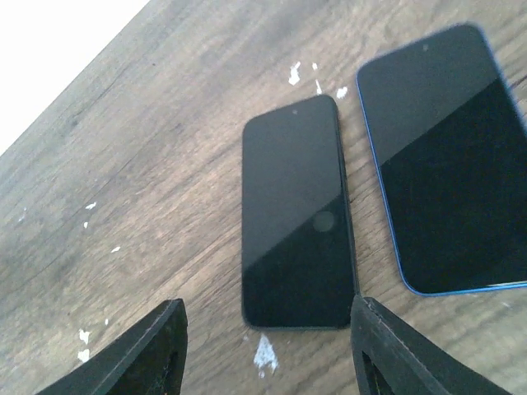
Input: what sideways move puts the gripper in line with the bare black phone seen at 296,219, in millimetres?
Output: Estimate: 18 millimetres right.
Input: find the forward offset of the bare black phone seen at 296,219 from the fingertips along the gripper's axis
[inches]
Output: 4.0 inches along the approach axis.
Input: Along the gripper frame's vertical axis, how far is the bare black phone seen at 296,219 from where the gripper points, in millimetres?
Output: Go 22 millimetres down.
